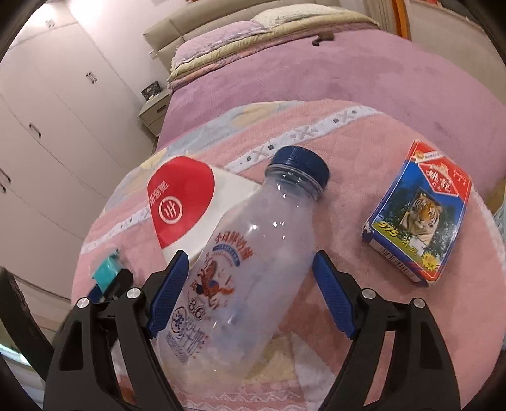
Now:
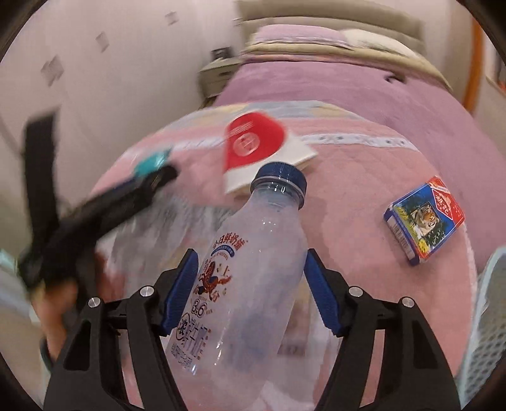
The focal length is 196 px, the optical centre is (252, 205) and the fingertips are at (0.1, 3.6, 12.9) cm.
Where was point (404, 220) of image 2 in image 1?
[393, 239]
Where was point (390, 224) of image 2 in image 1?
[374, 247]
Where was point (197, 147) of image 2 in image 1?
[131, 223]
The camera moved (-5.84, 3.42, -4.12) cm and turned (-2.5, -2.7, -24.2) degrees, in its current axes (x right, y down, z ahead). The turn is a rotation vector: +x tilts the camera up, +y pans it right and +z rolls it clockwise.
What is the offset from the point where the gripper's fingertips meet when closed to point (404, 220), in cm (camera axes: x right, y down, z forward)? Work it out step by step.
Same point in image 1: (393, 239)
Lens distortion: too large to triangulate
Estimated depth ≈ 12.8 cm
Right of the camera ≈ 12.8 cm
Down from the camera ≈ 1.2 cm
Offset = (right, down, depth) − fingertips = (12.8, 1.2, 12.8) − (0.1, 3.6, 12.9) = (12.7, -2.4, -0.1) cm
Would the fingertips close on that exact spot? no
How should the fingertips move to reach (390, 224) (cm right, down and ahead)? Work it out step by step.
Same point in image 1: (374, 247)
Lens distortion: too large to triangulate
Estimated depth ≈ 14.1 cm
Right of the camera ≈ 12.1 cm
Down from the camera ≈ 1.6 cm
Offset = (right, down, depth) − fingertips = (12.1, 1.6, 14.1) − (0.1, 3.6, 12.9) = (12.0, -2.0, 1.2) cm
Would the fingertips close on that exact spot? no
